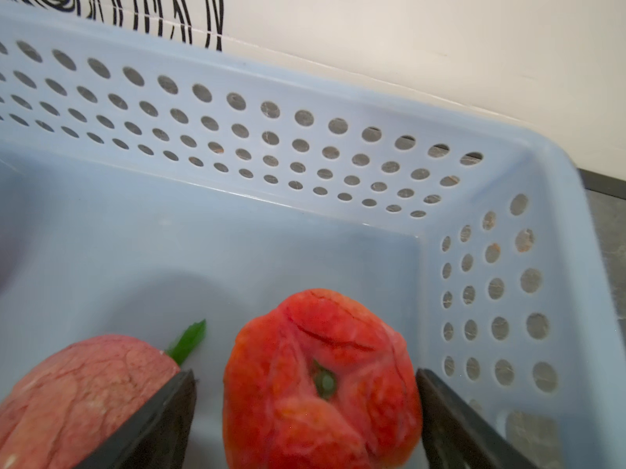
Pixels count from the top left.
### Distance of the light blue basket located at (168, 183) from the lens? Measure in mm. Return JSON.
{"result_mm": 165}

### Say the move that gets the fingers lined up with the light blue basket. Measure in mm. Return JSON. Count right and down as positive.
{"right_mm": -87, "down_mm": -40}

